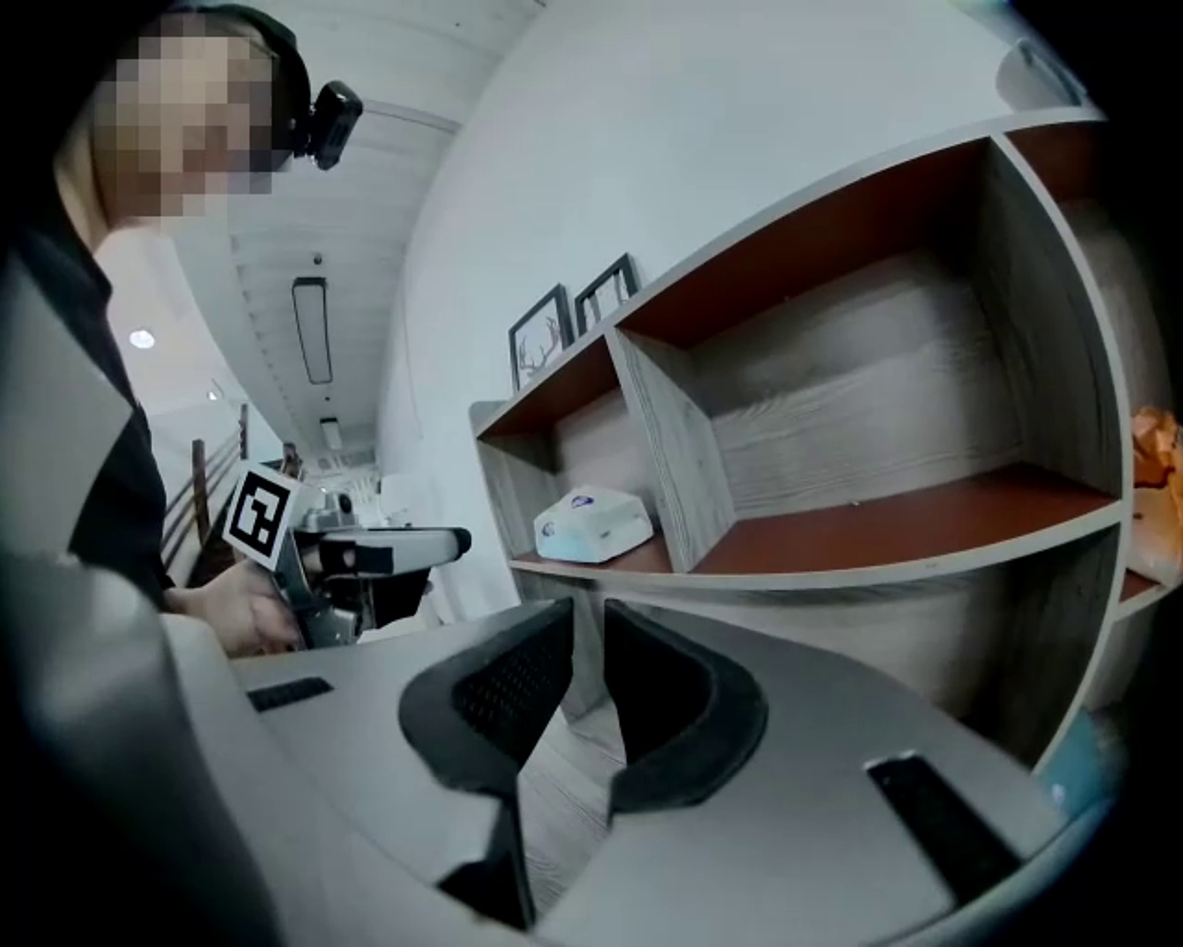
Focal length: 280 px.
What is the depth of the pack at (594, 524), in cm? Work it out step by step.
Physical size: about 8.7 cm
Opposite edges: (594, 485), (594, 563)
Size in pixels = 563 - 485 = 78 px
Distance from the camera = focal length * physical size / size in pixels = 280 * 8.7 / 78 = 31.2 cm
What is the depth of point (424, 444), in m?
1.220
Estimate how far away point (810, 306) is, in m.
0.200
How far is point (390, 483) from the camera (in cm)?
110.9
